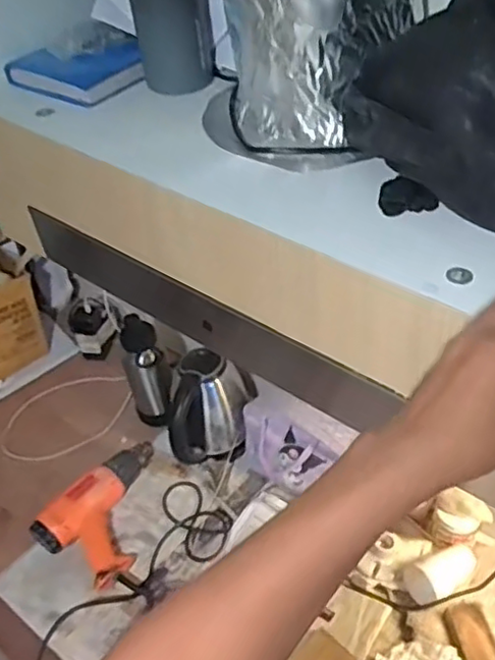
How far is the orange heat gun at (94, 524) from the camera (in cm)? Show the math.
Opposite edges: (35, 541), (153, 448)
True size across the line of sight ~ 27.0 cm
Apparent size = sqrt((153 - 35)**2 + (541 - 448)**2) = 150 px
Focal length ~ 650 px
Distance = focal length * true size / apparent size = 650 * 27.0 / 150 = 117.0 cm
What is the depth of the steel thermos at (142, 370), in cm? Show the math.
Opposite edges: (132, 313), (165, 425)
True size across the line of sight ~ 23.8 cm
Apparent size = sqrt((165 - 132)**2 + (425 - 313)**2) = 117 px
Distance = focal length * true size / apparent size = 650 * 23.8 / 117 = 132.2 cm
